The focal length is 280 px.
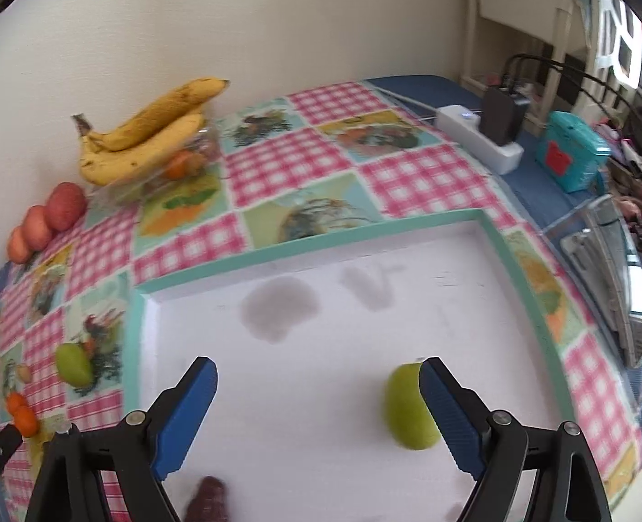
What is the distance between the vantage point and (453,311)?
184mm

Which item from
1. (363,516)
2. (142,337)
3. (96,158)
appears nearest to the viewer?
(363,516)

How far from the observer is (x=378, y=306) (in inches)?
7.60

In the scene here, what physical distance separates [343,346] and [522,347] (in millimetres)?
137

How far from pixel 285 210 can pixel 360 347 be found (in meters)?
0.137

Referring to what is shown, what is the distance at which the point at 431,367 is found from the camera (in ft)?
0.310

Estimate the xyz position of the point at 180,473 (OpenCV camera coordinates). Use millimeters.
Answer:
(-99, 146, 134)

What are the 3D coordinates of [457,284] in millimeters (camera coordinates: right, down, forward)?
(104, 16, 196)

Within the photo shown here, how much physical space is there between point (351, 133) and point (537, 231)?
9.41 inches

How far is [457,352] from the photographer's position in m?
0.167

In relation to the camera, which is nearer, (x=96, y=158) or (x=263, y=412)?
(x=263, y=412)

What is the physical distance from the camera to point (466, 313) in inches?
7.16

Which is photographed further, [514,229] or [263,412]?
[514,229]

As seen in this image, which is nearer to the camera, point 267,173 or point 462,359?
point 462,359

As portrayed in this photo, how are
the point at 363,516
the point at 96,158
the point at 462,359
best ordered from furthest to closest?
the point at 96,158 → the point at 462,359 → the point at 363,516

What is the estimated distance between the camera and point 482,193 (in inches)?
9.60

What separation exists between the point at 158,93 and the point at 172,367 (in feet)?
1.305

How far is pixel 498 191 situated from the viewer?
0.244m

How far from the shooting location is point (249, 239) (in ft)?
0.776

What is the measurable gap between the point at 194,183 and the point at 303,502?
1.071 feet

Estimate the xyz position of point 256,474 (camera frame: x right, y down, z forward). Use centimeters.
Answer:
(-4.1, 13.4, 13.5)

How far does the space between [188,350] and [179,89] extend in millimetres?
298

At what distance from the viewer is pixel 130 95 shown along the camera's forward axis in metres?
0.300
